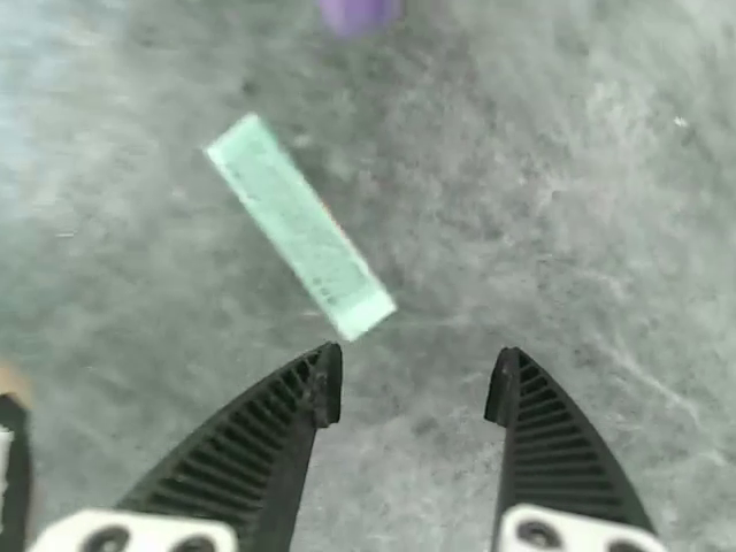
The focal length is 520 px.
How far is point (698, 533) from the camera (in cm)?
15.0
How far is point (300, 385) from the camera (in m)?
0.115
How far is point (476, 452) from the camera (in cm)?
14.9
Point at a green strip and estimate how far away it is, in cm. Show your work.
Position in the image: (248, 158)
Edge pixels: (228, 130), (373, 326)
Size in the image = √((373 - 228)² + (326 - 130)²) = 244 px
Real size ≈ 6.6 cm
Distance = focal length · real size / size in the image = 520 · 6.6 / 244 = 14.1 cm
